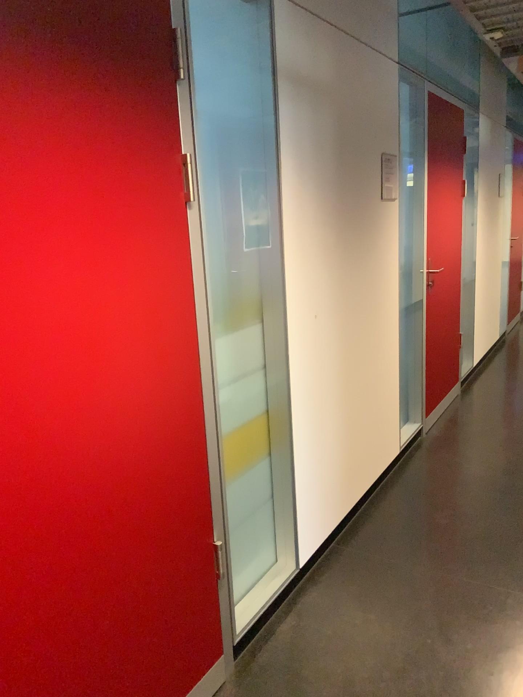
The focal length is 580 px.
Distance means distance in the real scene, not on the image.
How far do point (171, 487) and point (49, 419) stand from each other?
482 millimetres

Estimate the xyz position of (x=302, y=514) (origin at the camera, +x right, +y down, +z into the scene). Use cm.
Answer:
(17, 69, 231)

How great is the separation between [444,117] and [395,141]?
1007mm

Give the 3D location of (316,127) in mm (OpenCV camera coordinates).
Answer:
(209, -799, 2172)

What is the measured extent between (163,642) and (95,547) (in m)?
0.44

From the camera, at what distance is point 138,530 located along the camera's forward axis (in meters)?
1.48

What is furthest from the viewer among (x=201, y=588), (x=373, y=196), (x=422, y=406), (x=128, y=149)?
(x=422, y=406)

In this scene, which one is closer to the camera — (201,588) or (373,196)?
(201,588)

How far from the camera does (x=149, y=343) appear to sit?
148cm

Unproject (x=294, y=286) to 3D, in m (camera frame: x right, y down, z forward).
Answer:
(0.12, -0.20, 2.13)

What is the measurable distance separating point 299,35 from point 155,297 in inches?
46.9

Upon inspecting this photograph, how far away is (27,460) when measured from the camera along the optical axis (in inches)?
46.3

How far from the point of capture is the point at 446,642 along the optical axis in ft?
6.41

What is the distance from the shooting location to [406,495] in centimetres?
298

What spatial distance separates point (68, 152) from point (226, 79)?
92 centimetres

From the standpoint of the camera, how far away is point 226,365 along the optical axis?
196 centimetres

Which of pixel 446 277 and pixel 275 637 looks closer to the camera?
pixel 275 637

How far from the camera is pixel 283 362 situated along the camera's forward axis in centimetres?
216

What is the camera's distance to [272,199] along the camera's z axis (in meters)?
2.00

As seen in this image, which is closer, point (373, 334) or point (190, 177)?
point (190, 177)

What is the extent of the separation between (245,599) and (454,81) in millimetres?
3359

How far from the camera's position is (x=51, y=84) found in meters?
1.16

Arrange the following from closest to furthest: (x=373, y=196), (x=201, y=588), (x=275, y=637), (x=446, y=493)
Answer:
(x=201, y=588) → (x=275, y=637) → (x=373, y=196) → (x=446, y=493)
